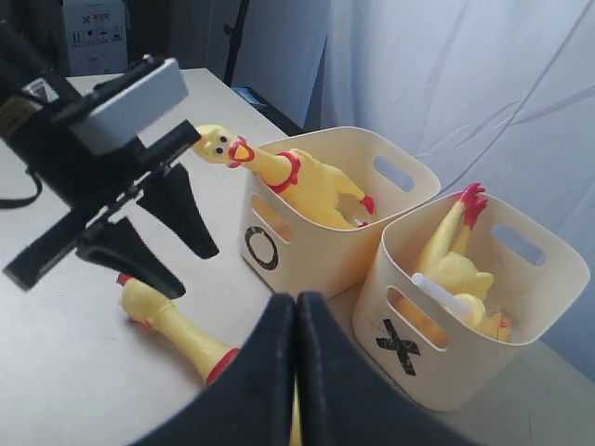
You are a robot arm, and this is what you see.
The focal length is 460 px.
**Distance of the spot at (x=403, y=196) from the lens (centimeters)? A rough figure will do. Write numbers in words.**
sixty-seven centimetres

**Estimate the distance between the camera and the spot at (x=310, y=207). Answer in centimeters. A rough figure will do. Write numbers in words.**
fifty-six centimetres

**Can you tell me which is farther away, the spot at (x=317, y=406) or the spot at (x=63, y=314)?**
the spot at (x=63, y=314)

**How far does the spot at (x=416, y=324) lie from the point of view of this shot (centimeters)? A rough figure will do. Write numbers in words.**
forty-nine centimetres

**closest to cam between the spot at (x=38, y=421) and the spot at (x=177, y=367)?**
the spot at (x=38, y=421)

